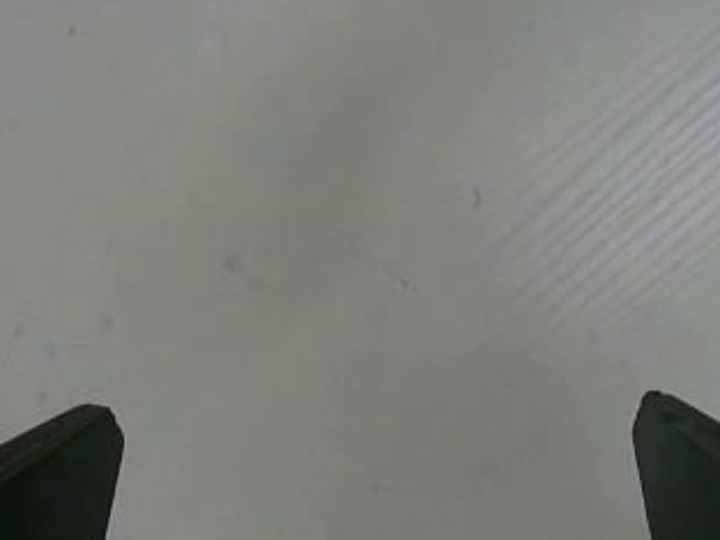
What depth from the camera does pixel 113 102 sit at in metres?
0.35

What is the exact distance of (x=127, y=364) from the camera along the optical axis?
347mm

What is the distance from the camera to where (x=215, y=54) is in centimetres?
33.4

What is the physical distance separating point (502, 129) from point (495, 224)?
3.0cm

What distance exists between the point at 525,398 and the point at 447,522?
0.05 meters

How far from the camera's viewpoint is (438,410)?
29.1 cm

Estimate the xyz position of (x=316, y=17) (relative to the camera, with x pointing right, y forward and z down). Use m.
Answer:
(-0.015, 0.316, -0.087)

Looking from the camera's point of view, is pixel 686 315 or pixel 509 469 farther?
pixel 509 469

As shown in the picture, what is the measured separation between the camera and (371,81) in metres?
0.31

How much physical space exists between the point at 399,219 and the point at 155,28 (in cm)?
12.5

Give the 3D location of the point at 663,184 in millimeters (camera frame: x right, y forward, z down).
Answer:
(89, 263, -25)

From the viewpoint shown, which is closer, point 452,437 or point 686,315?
point 686,315

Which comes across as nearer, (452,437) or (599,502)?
(599,502)

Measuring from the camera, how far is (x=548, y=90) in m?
0.28

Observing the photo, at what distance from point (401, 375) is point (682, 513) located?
180mm

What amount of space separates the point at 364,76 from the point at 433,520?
149 millimetres

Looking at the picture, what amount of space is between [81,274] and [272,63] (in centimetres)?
11.3

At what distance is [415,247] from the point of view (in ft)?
0.97

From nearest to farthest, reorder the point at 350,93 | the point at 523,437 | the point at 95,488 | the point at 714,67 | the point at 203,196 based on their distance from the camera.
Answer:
the point at 95,488, the point at 714,67, the point at 523,437, the point at 350,93, the point at 203,196

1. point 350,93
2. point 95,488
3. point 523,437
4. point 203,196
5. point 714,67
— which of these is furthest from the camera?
point 203,196

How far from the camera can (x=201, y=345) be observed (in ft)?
1.09

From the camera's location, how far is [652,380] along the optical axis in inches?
10.32

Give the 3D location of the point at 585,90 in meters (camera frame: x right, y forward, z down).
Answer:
(0.069, 0.274, -0.054)
